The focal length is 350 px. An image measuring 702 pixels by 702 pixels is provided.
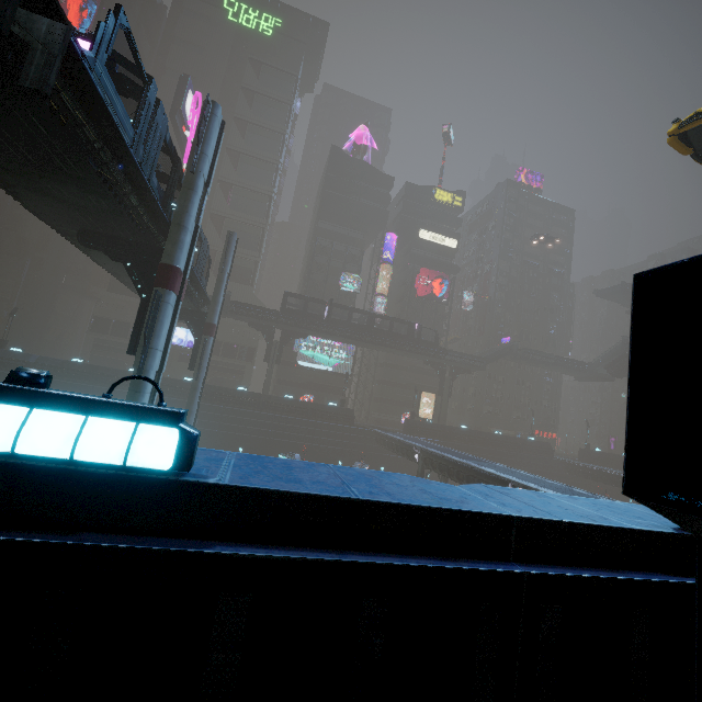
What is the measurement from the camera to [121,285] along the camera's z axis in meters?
53.7

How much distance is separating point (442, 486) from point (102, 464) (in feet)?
9.51

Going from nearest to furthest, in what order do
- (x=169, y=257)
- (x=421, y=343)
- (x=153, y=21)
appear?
1. (x=169, y=257)
2. (x=421, y=343)
3. (x=153, y=21)

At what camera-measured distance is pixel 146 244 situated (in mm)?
15445

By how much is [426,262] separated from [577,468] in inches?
1552

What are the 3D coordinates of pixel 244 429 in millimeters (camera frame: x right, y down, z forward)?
(-12606, 9245, 41375)

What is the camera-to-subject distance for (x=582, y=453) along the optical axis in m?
55.7

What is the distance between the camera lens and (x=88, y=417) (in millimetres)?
2158

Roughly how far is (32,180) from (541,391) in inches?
2805

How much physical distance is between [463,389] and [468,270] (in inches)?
1029

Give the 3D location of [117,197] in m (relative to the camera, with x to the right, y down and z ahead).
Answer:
(-7.92, -5.20, 11.92)

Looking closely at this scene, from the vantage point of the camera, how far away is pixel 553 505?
3588 mm

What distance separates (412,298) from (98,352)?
5011cm

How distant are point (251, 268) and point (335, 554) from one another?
61.1 m

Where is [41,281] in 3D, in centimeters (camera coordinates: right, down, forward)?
(-4464, -1003, 5056)

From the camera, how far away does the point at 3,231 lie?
47.1m

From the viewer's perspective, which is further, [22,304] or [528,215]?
[528,215]

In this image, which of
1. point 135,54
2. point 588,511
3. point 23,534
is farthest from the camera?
point 135,54

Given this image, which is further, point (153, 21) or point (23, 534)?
point (153, 21)

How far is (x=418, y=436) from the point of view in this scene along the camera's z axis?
47469 mm

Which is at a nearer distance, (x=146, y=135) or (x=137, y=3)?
(x=146, y=135)

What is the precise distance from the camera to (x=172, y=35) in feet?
203

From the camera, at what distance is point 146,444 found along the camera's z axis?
86.0 inches
